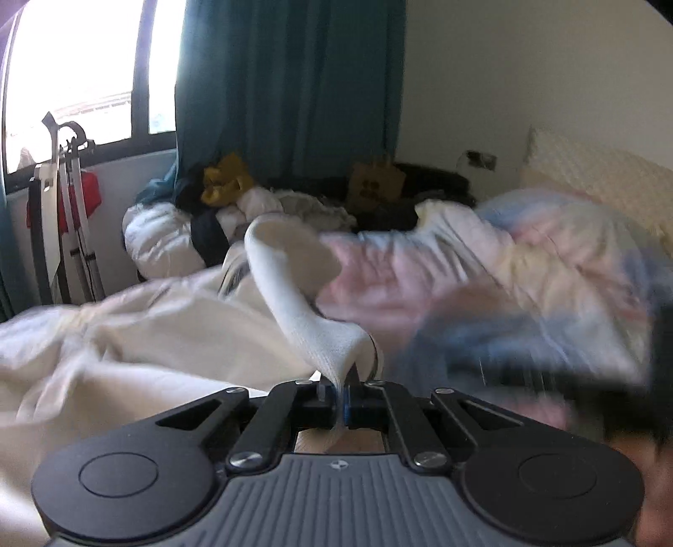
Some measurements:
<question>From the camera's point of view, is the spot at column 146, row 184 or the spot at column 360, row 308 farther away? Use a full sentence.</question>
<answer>Comparing how far the spot at column 360, row 308 and the spot at column 146, row 184 are from the camera, the farther is the spot at column 146, row 184.</answer>
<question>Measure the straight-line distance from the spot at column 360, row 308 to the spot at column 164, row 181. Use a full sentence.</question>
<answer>The segment joining the spot at column 360, row 308 and the spot at column 164, row 181 has a length of 44.4 in.</answer>
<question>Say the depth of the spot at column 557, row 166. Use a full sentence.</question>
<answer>From the lens, the spot at column 557, row 166 is about 41.3 in away.</answer>
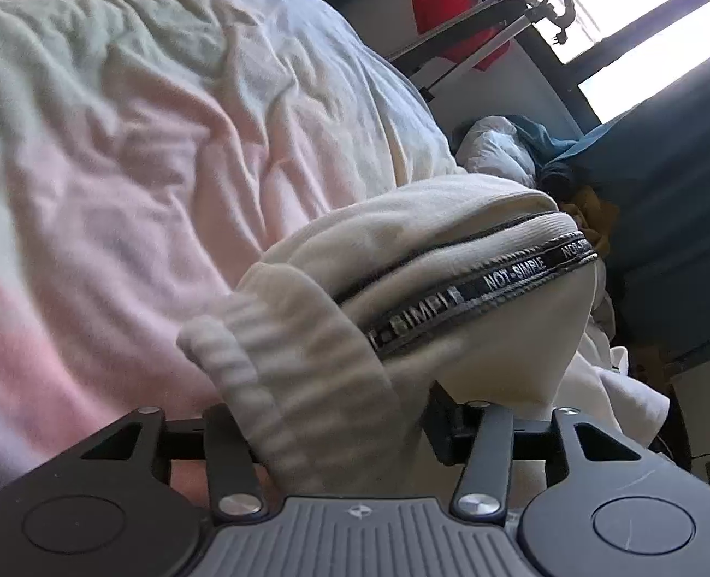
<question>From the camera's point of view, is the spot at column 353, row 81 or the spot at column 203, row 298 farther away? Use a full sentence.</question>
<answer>Comparing how far the spot at column 203, row 298 and the spot at column 353, row 81 are from the camera, the farther is the spot at column 353, row 81.</answer>
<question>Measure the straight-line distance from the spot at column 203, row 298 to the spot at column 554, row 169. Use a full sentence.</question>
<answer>The segment joining the spot at column 203, row 298 and the spot at column 554, row 169 has a length of 48.8 in.</answer>
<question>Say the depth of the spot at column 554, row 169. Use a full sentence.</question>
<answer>From the lens, the spot at column 554, row 169 is about 44.6 in away.</answer>
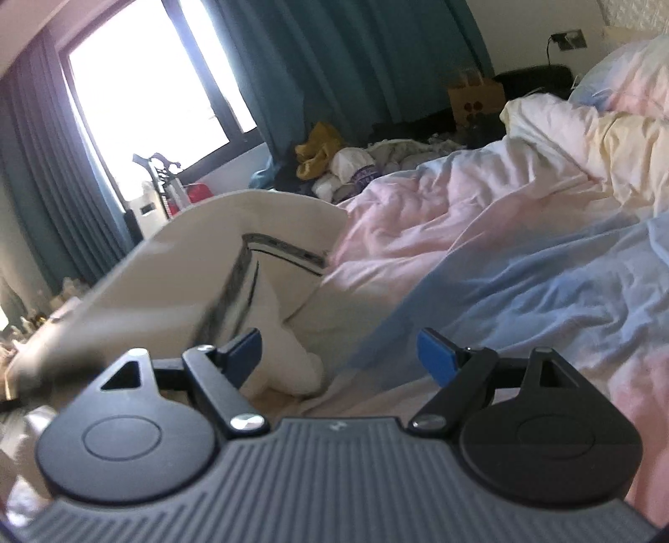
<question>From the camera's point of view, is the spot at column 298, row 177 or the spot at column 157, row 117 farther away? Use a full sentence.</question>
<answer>Comparing how far the spot at column 157, row 117 and the spot at column 298, row 177 are from the camera, the farther is the spot at column 157, row 117.</answer>
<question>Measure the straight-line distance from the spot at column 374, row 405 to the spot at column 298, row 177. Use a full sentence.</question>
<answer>The segment joining the spot at column 374, row 405 and the spot at column 298, row 177 has a length of 42.9 in.</answer>
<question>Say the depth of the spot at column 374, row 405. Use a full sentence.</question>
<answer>From the lens, the spot at column 374, row 405 is about 9.4 in away.</answer>
